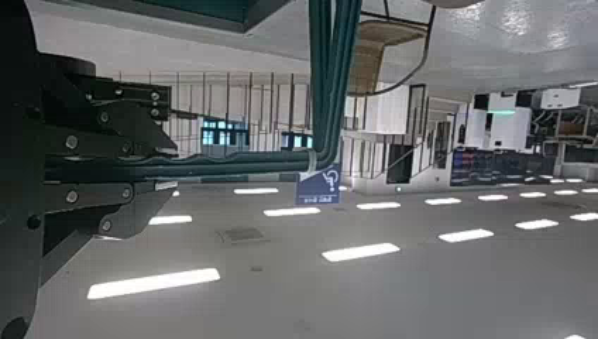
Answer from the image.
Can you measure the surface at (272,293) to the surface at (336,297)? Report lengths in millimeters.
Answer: That's roughly 671 millimeters.
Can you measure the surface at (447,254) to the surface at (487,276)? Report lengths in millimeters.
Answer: That's roughly 607 millimeters.
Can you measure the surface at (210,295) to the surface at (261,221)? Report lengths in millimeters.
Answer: That's roughly 2216 millimeters.
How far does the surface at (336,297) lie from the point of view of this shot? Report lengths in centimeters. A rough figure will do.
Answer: Estimated at 320 centimeters.
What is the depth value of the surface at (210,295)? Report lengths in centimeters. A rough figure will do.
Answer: 316 centimeters or so.
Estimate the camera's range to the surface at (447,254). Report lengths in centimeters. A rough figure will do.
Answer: 424 centimeters or so.
